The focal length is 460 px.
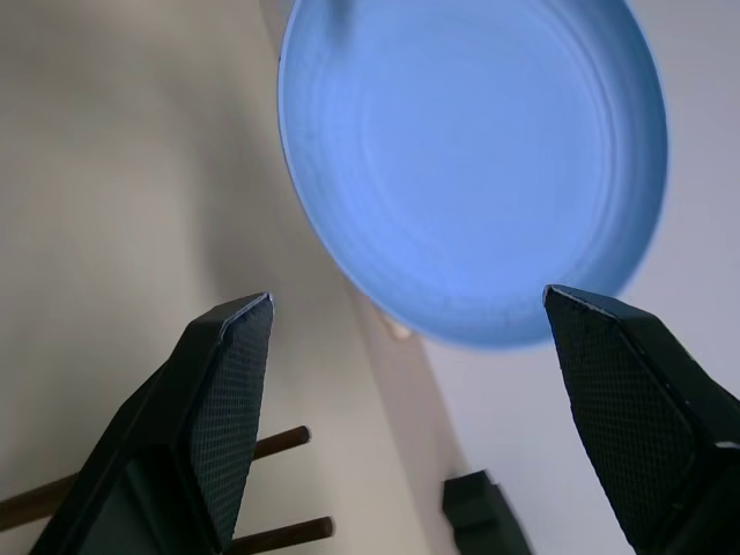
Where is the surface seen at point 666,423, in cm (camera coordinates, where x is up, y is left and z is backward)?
(-2.0, -4.1, -6.2)

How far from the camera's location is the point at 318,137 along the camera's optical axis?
0.184 meters

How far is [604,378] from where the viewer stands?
7.7 centimetres

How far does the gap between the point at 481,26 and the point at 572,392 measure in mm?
185

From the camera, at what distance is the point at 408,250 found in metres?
0.199

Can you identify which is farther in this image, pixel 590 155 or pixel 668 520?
pixel 590 155

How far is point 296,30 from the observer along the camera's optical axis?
0.173 metres

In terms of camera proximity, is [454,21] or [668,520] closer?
[668,520]

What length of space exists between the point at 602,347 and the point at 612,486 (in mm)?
23

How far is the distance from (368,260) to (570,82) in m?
0.139

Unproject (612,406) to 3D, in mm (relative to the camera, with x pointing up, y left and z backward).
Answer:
(-21, -41, -75)

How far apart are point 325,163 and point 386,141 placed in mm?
32

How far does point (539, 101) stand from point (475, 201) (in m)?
0.062

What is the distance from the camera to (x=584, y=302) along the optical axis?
0.086 m

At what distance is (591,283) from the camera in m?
0.213

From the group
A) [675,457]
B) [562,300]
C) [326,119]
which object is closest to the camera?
[675,457]

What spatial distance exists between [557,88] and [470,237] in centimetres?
8.9

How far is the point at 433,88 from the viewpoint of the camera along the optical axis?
0.205m

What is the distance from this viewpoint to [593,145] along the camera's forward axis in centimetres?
22.7

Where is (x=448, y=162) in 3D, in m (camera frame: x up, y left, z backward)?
(0.052, -0.038, -0.207)

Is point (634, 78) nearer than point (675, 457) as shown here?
No

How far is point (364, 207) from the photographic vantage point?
0.193m

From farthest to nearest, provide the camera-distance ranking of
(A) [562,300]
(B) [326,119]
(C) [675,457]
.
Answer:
(B) [326,119] > (A) [562,300] > (C) [675,457]
